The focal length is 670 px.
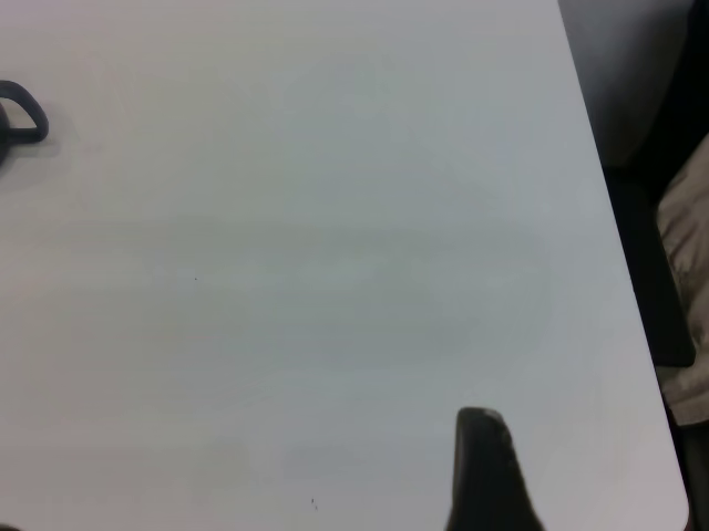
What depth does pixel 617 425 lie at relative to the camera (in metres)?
0.49

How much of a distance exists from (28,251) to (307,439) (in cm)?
26.2

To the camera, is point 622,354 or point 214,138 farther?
point 214,138

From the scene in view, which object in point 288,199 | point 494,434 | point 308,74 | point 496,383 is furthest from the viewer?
point 308,74

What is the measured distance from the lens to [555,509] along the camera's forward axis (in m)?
0.45

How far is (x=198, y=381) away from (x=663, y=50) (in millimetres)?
967

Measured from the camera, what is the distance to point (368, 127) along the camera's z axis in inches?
23.99

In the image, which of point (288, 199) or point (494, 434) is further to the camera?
point (288, 199)

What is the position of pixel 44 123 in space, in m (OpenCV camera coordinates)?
(-0.253, -0.124, 0.568)

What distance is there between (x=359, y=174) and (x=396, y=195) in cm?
3.8

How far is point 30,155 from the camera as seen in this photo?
0.57 m

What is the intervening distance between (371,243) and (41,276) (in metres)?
0.26

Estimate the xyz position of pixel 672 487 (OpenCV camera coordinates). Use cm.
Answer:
(22.3, 14.9, 46.8)

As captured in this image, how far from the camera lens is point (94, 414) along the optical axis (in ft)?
1.53

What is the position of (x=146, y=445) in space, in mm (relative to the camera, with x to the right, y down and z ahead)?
(-136, 118, 458)

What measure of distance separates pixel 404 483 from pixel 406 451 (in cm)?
2.2

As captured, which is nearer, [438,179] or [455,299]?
[455,299]

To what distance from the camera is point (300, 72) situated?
63.8cm

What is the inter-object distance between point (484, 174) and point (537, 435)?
0.23 m

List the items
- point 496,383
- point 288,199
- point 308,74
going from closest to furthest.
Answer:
1. point 496,383
2. point 288,199
3. point 308,74

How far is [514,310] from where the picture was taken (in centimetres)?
52.7

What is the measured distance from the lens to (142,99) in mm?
609

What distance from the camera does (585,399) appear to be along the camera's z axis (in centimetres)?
49.4
